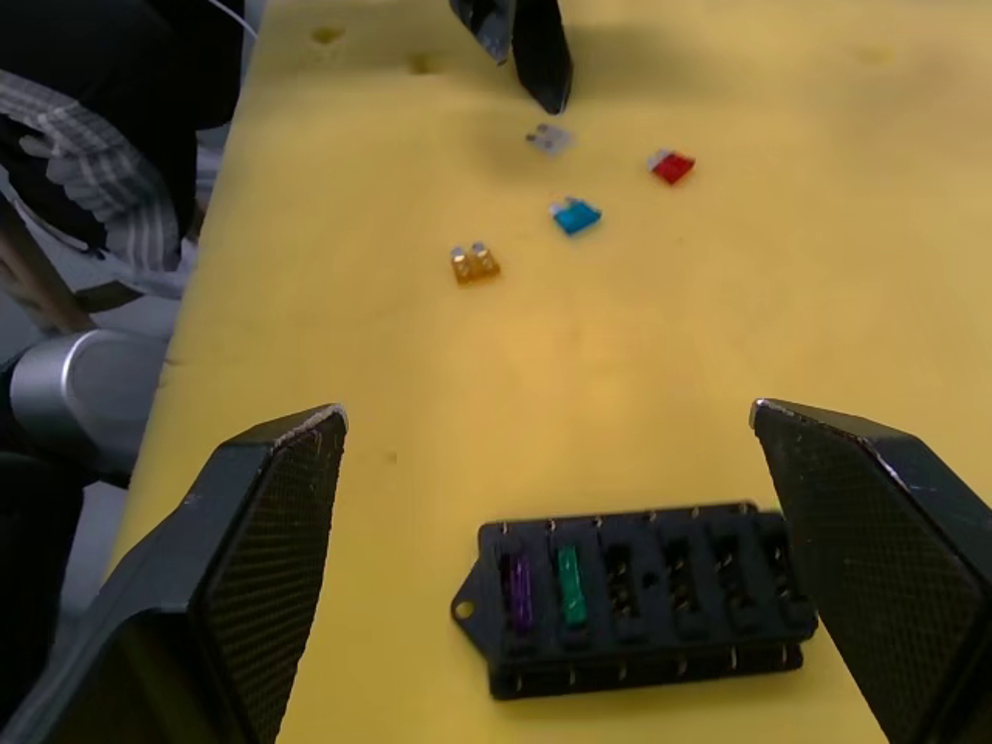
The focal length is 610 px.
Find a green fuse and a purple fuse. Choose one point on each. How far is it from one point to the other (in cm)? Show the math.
Green fuse: at (572, 586), depth ≈ 16.7 cm
Purple fuse: at (518, 592), depth ≈ 16.9 cm
Offset across the image ≈ 1.5 cm
Depth offset = 16.9 - 16.7 = 0.2 cm
Distance = √(offset across the image² + depth offset²) = √(1.5² + 0.2²) = 1.5 cm
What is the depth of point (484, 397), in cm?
23.0
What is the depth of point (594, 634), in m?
0.164
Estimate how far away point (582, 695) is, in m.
0.180
